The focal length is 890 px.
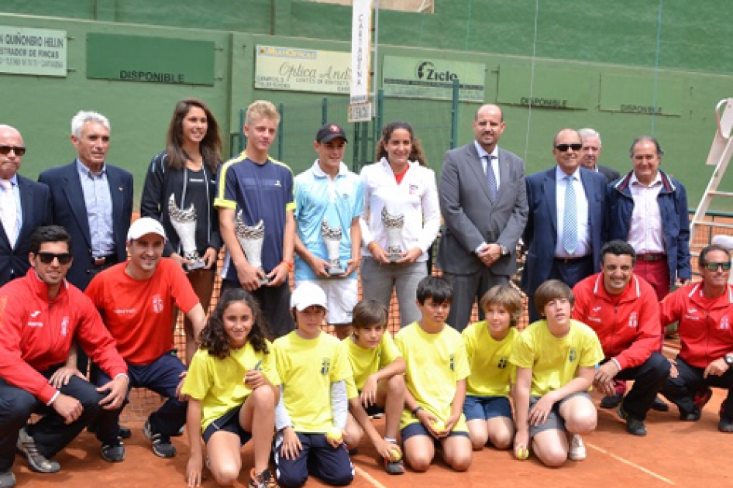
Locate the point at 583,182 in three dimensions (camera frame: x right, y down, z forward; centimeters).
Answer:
(160, -45, 655)

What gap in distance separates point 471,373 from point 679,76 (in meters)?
19.2

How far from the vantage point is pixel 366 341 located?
5316mm

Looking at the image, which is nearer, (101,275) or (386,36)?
(101,275)

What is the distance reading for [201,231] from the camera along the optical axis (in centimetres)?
570

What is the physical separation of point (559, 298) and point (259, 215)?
1.95 meters

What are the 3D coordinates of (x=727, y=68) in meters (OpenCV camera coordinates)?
(9.57, -4.65, 23.62)

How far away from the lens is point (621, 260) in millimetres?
5938

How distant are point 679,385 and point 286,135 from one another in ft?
43.0

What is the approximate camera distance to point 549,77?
21.8m

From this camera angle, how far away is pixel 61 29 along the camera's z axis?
18.0 m

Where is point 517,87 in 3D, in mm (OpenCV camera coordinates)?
(3645, -3757, 21469)

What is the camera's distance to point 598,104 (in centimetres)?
2217

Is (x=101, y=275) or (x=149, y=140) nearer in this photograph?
(x=101, y=275)

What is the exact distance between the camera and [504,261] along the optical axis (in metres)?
6.24

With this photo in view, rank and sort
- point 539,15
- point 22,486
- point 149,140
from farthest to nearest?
point 539,15
point 149,140
point 22,486

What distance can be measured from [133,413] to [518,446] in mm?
2590

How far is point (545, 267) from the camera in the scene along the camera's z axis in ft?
21.3

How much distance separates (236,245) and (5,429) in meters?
1.70

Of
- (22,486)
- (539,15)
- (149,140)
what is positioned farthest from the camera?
(539,15)

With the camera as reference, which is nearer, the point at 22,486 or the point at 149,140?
the point at 22,486

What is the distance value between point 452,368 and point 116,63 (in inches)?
583

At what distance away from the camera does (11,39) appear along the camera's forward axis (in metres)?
17.4
